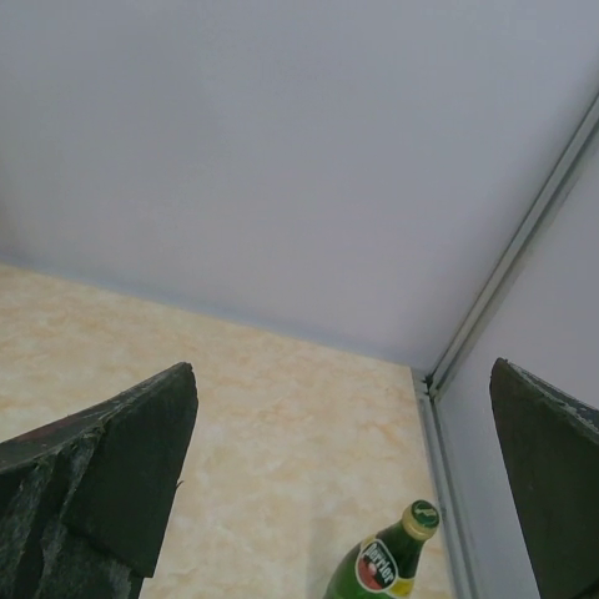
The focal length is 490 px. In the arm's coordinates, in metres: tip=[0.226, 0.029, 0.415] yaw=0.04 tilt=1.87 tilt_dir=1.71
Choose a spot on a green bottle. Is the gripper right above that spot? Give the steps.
Green bottle: at (377, 570)
Where the gripper would land: below the image
Error right in the image ≈ 0.125 m
Error up in the image ≈ 0.112 m
Image right, in the arm's axes = (cos(yaw), sin(yaw)) = (cos(0.04), sin(0.04)) = (0.999, 0.040)
Image up, in the arm's axes = (-sin(yaw), cos(yaw)) = (-0.040, 0.999)
Move = error right * image right + error up * image up = 0.125 * (0.999, 0.040) + 0.112 * (-0.040, 0.999) = (0.120, 0.117) m
Goal = tip + move = (0.226, 0.029) + (0.120, 0.117) = (0.346, 0.146) m
Length of the move = sqrt(0.120^2 + 0.117^2) = 0.168 m
Lined up (within 0.02 m)? 0.168 >= 0.02, so no
